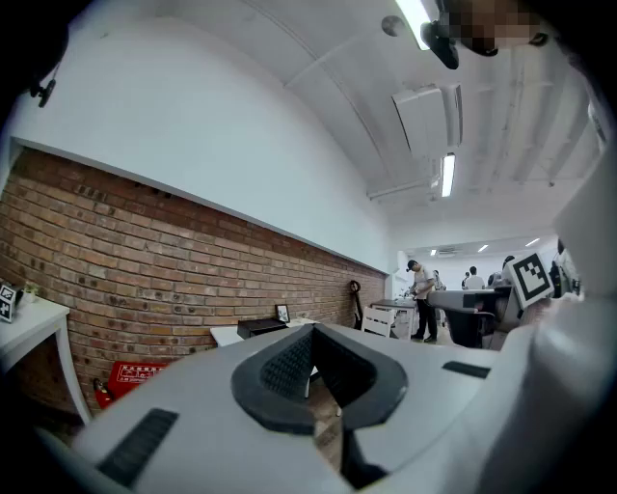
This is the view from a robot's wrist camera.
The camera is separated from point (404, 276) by 5.30 m.
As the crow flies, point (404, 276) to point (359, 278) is 4.39 m.
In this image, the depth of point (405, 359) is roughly 0.05 m.
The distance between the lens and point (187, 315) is 0.60 m.
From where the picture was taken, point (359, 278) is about 2.25 m away.
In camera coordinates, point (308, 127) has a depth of 1.38 m.
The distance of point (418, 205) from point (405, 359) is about 4.48 m.
